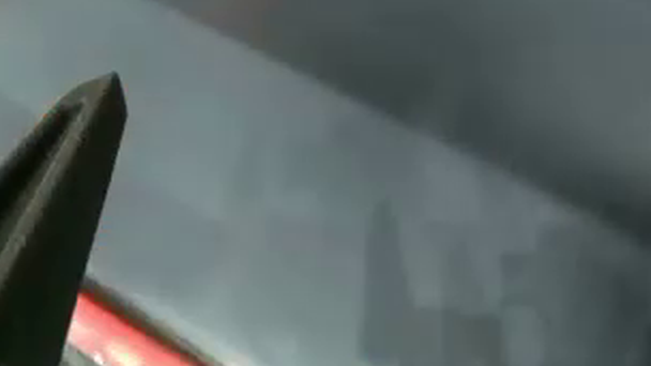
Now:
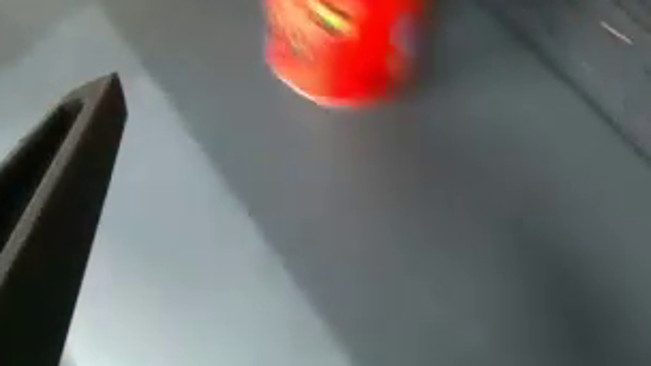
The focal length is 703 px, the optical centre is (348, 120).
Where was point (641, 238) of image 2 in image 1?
out of view
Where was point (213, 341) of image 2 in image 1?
[184, 95]
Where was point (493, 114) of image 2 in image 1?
out of view
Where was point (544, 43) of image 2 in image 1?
out of view
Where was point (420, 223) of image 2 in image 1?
out of view
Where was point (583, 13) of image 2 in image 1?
out of view
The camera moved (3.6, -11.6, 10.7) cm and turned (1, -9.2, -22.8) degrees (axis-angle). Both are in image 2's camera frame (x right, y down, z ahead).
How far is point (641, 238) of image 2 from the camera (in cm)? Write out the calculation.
In image 1: out of view, so can't triangulate
Depth by eye: about 30.0 cm
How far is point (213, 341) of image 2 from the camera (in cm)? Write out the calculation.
In image 1: (184, 95)
Lens distortion: small
Corrected for the turn = (184, 95) rotated by (-1, 9.2, 22.8) degrees = (316, 69)
Shift in y = 69 - 341 = -272 px
Pixels from centre = 69 - 120 = -51 px
Depth = (focal length * move down - pixels from centre * move ahead) / shift = (703 * (-11.6) - (-51) * 10.7) / (-272) = (-8154.8 - (-545.7)) / (-272) = -7609.1 / (-272) = 28.0 cm
